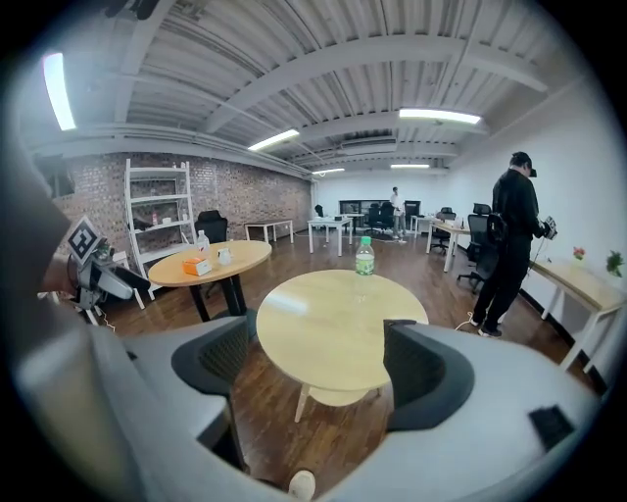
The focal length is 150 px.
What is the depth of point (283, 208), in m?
5.230
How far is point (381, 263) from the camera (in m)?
2.699
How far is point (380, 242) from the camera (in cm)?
418.1
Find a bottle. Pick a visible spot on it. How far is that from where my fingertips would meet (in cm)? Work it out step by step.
Where the fingertips would meet: pixel (304, 316), depth ≈ 10.7 cm
Bottle: pixel (364, 255), depth ≈ 46.9 cm
Ahead = object depth - fingertip depth = 46.9 - 10.7 = 36.2 cm
Right of the fingertips ≈ 17.4 cm
Down from the fingertips ≈ -2.5 cm
Straight-line distance = sqrt(ahead^2 + right^2 + down^2) = sqrt(36.2^2 + 17.4^2 + (-2.5)^2) = 40.2 cm
